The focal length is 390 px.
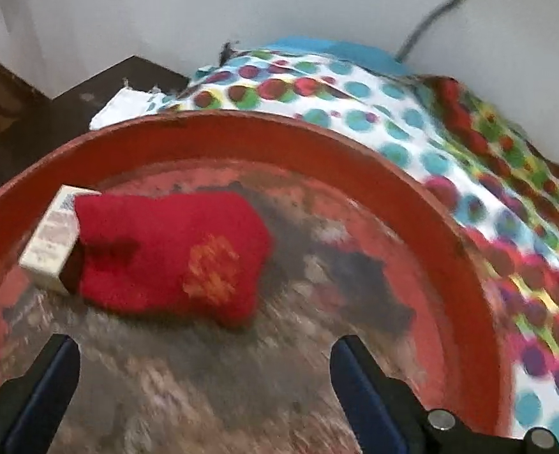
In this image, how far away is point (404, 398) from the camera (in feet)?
0.28

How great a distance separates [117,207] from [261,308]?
0.316 feet

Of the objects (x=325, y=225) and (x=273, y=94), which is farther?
(x=273, y=94)

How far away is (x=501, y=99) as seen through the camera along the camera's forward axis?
33.0 cm

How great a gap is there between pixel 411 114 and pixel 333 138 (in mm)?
104

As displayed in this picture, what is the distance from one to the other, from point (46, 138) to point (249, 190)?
40.7 cm

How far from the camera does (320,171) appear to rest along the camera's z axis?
27.5 centimetres

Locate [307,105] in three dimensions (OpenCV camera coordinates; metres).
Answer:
(0.024, -0.096, 0.304)

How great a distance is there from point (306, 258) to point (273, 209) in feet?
0.14

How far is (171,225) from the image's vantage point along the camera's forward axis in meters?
0.18

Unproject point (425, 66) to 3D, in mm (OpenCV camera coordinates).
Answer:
(157, -163, 364)

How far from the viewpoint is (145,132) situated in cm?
25.6

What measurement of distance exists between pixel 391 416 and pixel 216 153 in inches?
9.21

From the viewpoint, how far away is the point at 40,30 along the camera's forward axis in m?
0.86

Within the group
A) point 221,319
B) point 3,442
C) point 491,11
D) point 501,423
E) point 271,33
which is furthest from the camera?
point 271,33

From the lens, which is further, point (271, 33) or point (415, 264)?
point (271, 33)

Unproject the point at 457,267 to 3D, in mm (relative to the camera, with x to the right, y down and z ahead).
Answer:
(106, 23, 216)

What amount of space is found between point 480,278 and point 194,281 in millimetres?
156

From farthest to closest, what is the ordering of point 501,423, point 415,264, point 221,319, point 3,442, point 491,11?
point 491,11 > point 415,264 > point 221,319 > point 501,423 > point 3,442

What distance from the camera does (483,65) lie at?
12.67 inches

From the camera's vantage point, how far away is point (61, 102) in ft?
1.82

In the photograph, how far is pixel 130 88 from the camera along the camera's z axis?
0.58 m

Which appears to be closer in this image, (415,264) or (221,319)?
(221,319)
